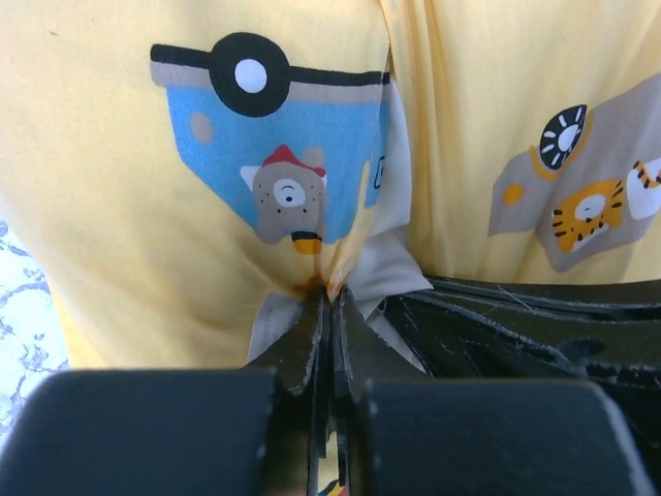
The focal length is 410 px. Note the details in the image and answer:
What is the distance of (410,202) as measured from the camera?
0.435 feet

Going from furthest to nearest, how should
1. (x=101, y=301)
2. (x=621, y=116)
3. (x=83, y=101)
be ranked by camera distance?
(x=621, y=116), (x=101, y=301), (x=83, y=101)

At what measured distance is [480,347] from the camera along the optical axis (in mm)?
117

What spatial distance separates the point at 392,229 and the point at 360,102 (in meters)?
0.045

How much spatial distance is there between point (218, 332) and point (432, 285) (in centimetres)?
7.2

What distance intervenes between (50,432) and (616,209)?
16.3 cm

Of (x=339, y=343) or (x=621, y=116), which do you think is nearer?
(x=339, y=343)

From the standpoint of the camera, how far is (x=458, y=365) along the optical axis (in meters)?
0.130

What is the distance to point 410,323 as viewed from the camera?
14.1 centimetres

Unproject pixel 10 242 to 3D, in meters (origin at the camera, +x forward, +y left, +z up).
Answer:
(0.173, 0.140, 0.003)

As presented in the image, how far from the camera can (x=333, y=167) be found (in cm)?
11.0

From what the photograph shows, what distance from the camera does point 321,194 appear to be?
11.3 cm

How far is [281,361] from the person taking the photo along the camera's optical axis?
80 millimetres

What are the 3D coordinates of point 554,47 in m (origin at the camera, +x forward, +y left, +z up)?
(0.117, -0.064, 0.059)

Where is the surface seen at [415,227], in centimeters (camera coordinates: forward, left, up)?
(13.8, -2.7, 0.7)

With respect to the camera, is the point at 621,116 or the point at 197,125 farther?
the point at 621,116

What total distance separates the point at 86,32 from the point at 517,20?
0.356 feet

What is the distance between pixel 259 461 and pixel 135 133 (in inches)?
3.47

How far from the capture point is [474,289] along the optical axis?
0.427ft

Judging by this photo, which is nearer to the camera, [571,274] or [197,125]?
[197,125]

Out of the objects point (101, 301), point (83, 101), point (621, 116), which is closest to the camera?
point (83, 101)

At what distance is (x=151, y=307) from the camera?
113 mm

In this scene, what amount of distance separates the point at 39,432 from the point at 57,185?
82mm
